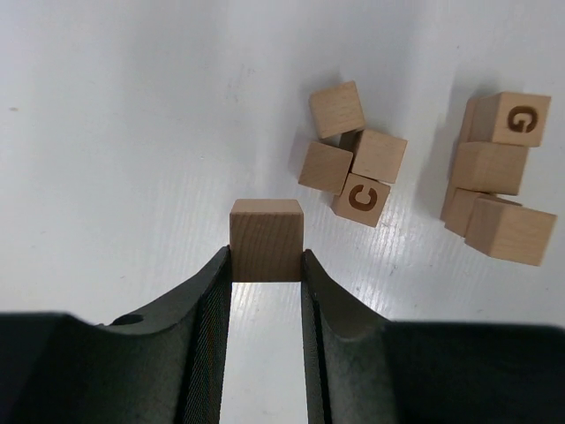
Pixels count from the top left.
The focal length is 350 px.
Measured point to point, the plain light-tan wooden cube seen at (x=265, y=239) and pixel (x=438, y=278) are 18.5 cm apart.
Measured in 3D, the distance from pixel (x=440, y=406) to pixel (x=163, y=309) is 6.4 cm.
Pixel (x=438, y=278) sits 26.9 cm from the camera.
